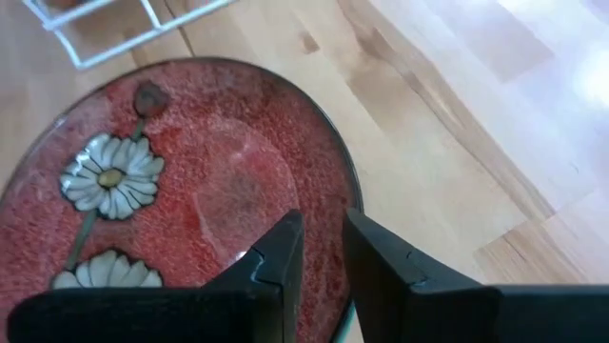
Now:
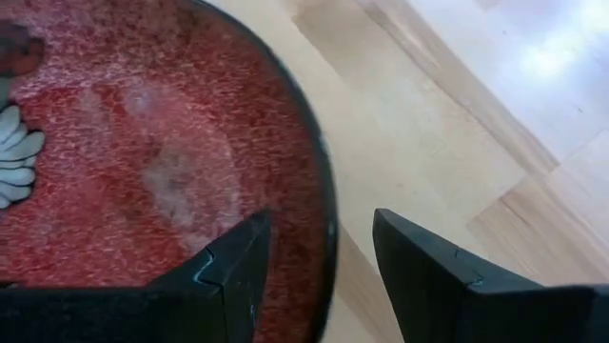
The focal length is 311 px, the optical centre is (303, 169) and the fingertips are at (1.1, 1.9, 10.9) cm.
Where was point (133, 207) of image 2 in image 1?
[221, 217]
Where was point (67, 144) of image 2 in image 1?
[179, 168]
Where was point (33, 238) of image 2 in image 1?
[155, 231]
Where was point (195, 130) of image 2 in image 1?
[268, 167]
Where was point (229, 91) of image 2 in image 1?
[294, 142]
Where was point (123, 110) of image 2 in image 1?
[218, 147]
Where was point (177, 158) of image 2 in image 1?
[254, 186]
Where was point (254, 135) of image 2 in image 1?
[309, 175]
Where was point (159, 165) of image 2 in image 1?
[241, 190]
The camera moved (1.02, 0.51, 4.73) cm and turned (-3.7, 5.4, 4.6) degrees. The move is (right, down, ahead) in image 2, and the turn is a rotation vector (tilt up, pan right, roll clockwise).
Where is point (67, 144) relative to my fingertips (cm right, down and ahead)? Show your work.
Match in image 1: (179, 168)
Lens distortion: small
With the camera's turn undone = (179, 168) rotated by (3.7, -5.4, -4.6) degrees = (143, 159)
Disparity in x = 143 - 67 = 76 px
Pixels from centre = 143 - 303 = -160 px
Depth = (focal length × move right - pixels from centre × move ahead) / disparity = (311 × 1.02 - (-160) × 4.73) / 76 = (317.22 - (-756.8)) / 76 = 1074.02 / 76 = 14.1 cm
Right of the camera ≈ -10.9 cm
Down from the camera ≈ -1.1 cm
From the fingertips = (right, down, depth) - fingertips = (-10.9, -1.1, 14.1) - (1.1, 1.9, 10.9) = (-12.0, -3.0, 3.2) cm
Between the fingers? no
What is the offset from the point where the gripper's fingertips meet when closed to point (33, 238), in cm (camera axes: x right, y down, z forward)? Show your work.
Match in image 1: (155, 231)
Lens distortion: small
With the camera's turn undone = (155, 231) rotated by (3.7, -5.4, -4.6) degrees = (124, 226)
Disparity in x = 124 - 33 = 91 px
Pixels from centre = 124 - 303 = -179 px
Depth = (focal length × move right - pixels from centre × move ahead) / disparity = (311 × 1.02 - (-179) × 4.73) / 91 = (317.22 - (-846.67)) / 91 = 1163.89 / 91 = 12.8 cm
Right of the camera ≈ -11.3 cm
Down from the camera ≈ 2.9 cm
From the fingertips = (right, down, depth) - fingertips = (-11.3, 2.9, 12.8) - (1.1, 1.9, 10.9) = (-12.4, 1.0, 1.9) cm
Between the fingers? no
